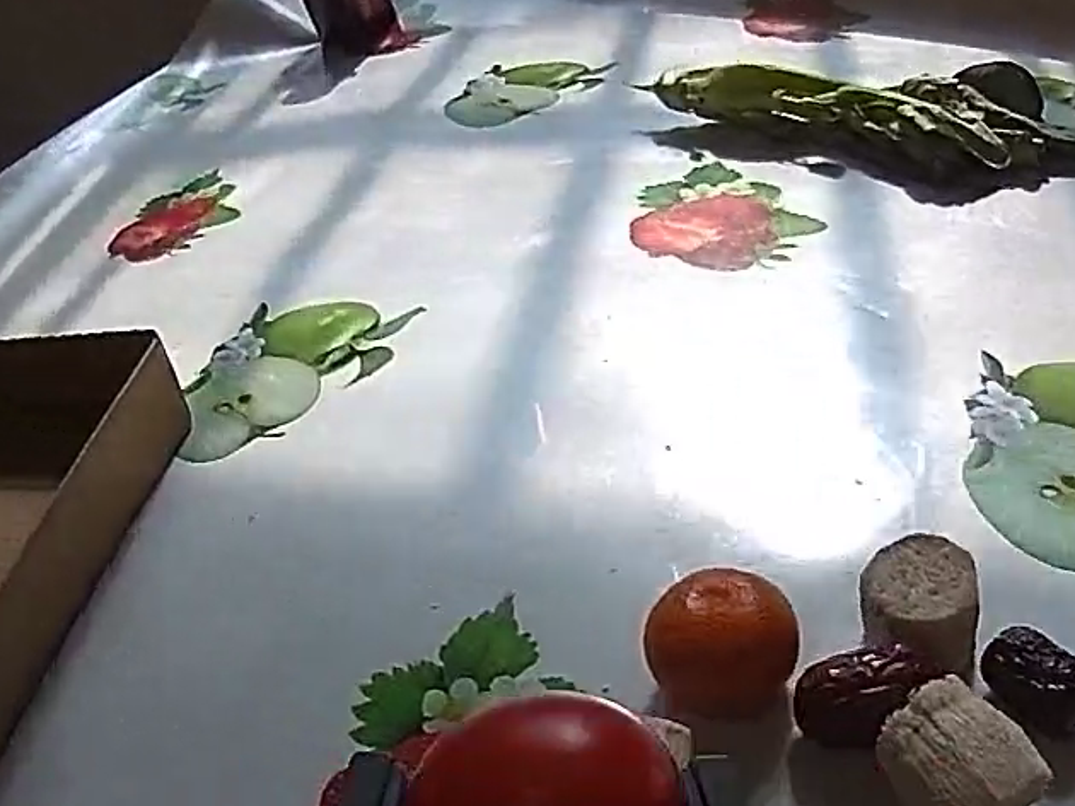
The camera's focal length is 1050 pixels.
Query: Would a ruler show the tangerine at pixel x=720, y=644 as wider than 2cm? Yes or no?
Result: Yes.
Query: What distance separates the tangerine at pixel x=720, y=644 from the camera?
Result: 20.9cm.
